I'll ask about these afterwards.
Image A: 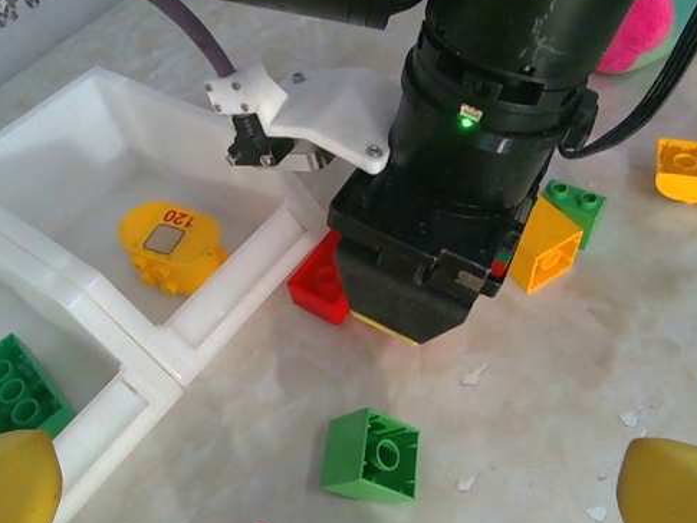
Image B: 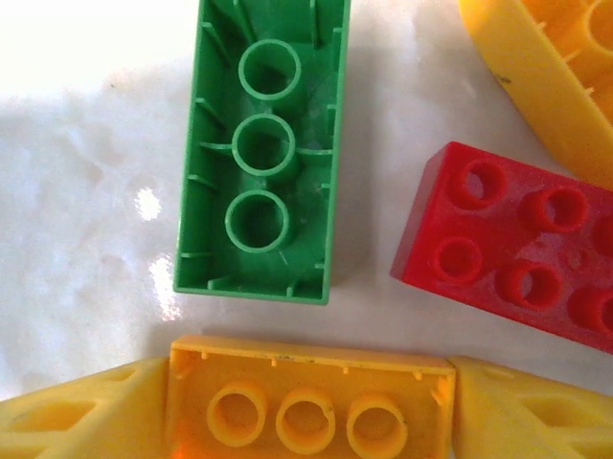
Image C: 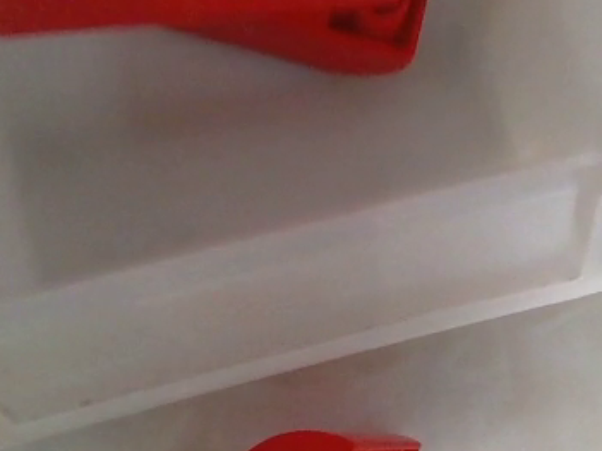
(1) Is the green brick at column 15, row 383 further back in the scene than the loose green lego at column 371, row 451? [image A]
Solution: yes
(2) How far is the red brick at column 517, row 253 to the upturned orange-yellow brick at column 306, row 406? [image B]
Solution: 0.057 m
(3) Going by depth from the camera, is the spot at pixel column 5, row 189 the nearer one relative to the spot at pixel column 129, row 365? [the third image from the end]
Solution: no
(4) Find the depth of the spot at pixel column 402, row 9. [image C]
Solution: 0.116 m
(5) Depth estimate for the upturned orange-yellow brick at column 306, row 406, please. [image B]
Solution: 0.088 m
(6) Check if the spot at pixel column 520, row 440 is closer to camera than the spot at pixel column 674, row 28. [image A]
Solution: yes
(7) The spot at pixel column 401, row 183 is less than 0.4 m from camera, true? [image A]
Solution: yes
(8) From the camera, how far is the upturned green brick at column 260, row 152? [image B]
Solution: 0.093 m
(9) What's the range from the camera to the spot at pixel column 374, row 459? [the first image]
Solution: 0.242 m
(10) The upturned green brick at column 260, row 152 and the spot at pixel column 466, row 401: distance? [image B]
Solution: 0.074 m
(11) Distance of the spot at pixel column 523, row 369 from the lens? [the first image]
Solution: 0.284 m
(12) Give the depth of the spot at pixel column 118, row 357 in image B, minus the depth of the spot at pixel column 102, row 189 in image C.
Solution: -0.039 m
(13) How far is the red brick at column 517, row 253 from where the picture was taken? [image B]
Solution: 0.076 m
